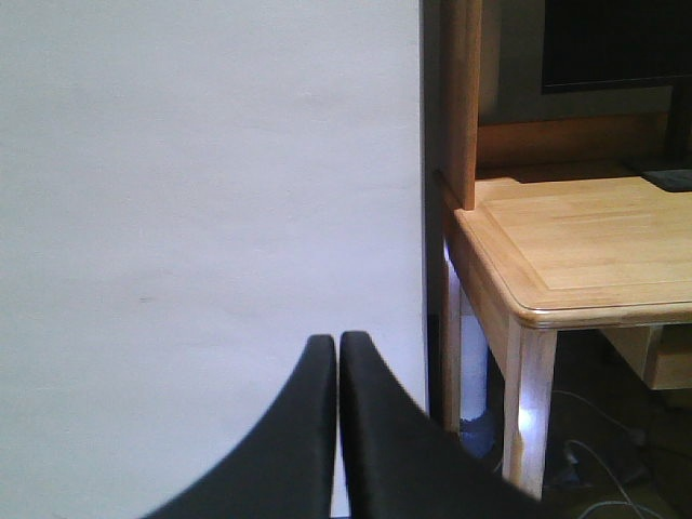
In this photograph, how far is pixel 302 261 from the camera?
84.5 centimetres

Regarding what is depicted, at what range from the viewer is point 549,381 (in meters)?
0.59

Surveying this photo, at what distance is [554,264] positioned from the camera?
2.051 ft

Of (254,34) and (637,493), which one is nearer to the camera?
(254,34)

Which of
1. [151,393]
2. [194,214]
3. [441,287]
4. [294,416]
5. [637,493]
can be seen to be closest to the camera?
[294,416]

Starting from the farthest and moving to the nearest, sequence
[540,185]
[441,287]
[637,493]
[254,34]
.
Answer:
[637,493]
[441,287]
[540,185]
[254,34]

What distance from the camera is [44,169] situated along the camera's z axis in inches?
31.29

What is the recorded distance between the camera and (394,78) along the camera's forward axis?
737 millimetres

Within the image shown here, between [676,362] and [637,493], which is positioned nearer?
[676,362]

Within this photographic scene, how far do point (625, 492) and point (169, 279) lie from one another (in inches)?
42.32

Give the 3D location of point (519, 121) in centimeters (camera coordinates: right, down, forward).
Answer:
(33.8, -21.0, 99.1)

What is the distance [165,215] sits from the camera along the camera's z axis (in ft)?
2.69

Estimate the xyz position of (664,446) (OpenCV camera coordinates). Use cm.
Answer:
(77.9, 49.8, 128.4)

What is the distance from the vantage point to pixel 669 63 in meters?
0.81

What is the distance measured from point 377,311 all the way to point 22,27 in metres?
0.65

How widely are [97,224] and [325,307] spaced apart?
14.85 inches

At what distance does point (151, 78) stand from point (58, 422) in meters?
0.65

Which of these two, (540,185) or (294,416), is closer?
(294,416)

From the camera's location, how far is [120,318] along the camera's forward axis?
0.89 meters

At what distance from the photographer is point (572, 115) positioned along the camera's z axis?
1.01 metres

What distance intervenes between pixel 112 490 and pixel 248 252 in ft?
1.93

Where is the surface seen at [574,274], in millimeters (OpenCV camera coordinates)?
(266, 43, 602)

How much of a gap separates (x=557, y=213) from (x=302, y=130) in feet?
1.25
